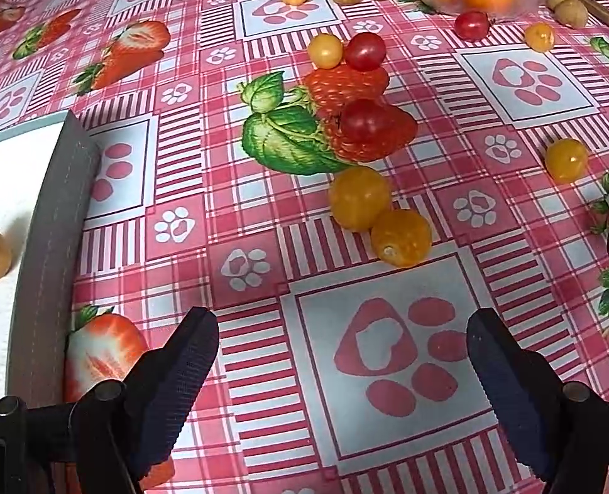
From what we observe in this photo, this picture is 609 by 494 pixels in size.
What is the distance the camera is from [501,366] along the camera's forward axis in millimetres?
84

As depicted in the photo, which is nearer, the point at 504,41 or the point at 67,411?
the point at 67,411

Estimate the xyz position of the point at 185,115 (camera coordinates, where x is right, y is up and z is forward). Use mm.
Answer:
(-68, 71, 200)

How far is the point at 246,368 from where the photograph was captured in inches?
5.30

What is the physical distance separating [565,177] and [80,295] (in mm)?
228

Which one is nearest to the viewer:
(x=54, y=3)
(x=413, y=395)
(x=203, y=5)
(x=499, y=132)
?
(x=413, y=395)

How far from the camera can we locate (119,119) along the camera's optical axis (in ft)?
0.68

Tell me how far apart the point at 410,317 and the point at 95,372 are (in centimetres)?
12.7

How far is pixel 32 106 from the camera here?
23.4 cm

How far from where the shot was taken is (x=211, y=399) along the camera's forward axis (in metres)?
0.13

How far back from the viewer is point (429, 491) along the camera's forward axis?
0.348 feet

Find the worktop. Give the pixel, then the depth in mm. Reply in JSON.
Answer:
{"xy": [526, 81], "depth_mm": 187}

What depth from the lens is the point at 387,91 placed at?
19.1cm

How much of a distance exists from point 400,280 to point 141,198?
0.411 ft

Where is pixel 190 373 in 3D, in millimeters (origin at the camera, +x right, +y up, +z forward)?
(-30, -34, 97)

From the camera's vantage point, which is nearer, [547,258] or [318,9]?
[547,258]

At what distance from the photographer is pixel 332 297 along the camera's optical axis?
143 millimetres

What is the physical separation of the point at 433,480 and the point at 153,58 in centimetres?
28.5
